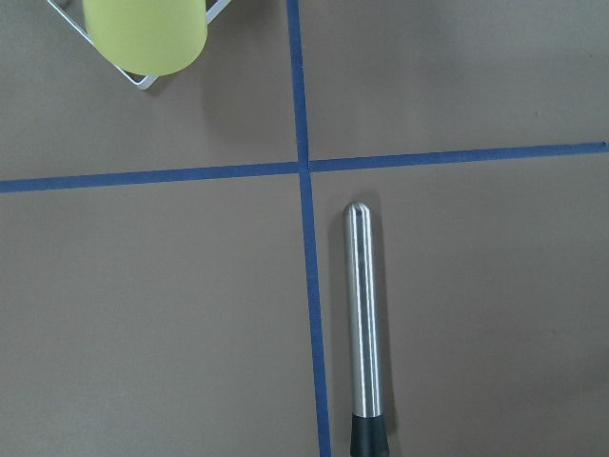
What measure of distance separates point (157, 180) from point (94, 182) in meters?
0.051

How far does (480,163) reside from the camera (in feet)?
1.257

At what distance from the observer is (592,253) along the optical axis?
389 millimetres

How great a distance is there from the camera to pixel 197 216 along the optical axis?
1.218 feet

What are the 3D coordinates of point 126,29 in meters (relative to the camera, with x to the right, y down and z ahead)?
(-0.107, -0.121, 0.264)

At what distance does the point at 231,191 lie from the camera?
0.373 metres

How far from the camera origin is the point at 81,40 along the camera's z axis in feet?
1.197

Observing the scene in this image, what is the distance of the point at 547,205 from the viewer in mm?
386

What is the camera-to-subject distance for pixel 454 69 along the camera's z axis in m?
0.381

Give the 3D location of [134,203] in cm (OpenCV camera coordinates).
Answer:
(-14.2, -2.3, 36.9)

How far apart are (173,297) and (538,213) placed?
0.322 m

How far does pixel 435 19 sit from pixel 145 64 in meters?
0.247

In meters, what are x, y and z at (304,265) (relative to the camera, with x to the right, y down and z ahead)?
(0.000, 0.029, 0.376)

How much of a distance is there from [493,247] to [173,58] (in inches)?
11.61

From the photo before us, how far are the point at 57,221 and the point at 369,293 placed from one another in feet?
0.871

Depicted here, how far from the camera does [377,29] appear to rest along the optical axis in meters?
0.377

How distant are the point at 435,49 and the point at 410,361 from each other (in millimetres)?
269

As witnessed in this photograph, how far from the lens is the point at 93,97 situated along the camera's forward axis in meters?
0.366
